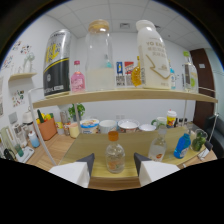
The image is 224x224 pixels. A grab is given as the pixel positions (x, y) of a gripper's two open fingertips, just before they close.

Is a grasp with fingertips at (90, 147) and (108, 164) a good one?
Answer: No

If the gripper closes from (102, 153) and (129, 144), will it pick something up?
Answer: Yes

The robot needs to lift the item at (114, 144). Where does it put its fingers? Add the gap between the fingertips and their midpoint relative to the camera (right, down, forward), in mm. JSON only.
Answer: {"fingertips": [[102, 149], [126, 147]], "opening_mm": 44, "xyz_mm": [4, 65, 149]}

